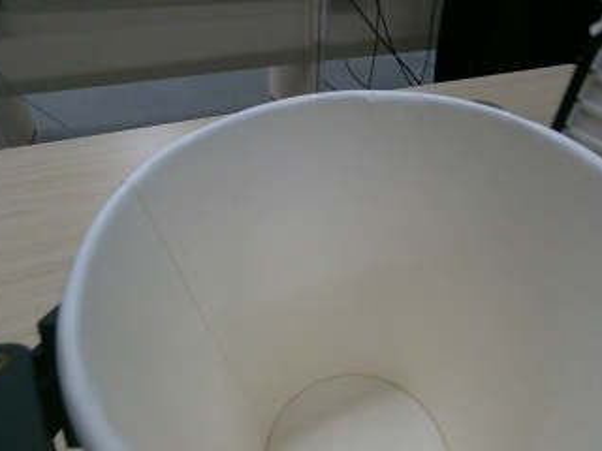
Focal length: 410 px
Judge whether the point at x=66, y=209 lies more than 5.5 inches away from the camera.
Yes.
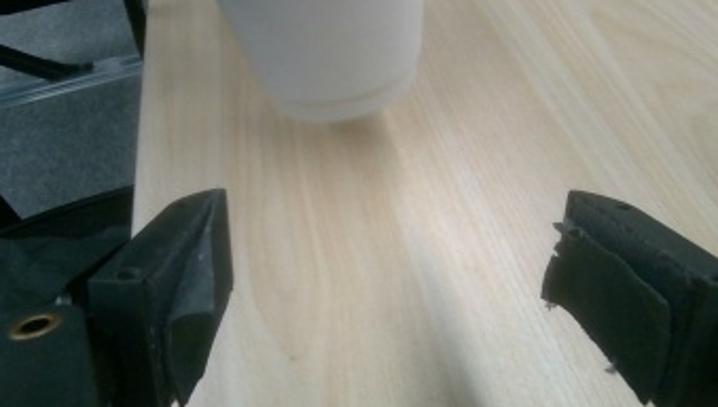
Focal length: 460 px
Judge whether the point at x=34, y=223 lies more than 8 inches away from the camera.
Yes.
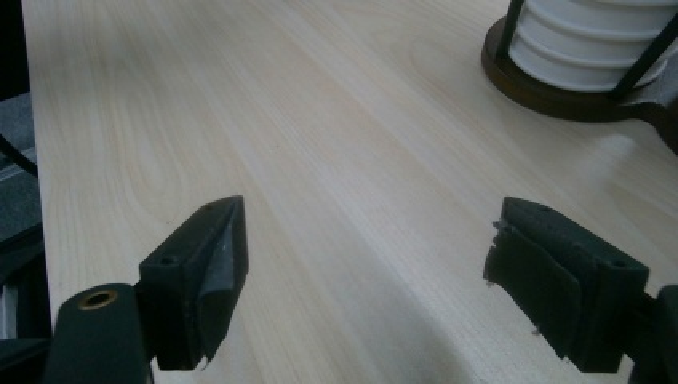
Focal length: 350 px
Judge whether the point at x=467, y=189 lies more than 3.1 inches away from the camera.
Yes.
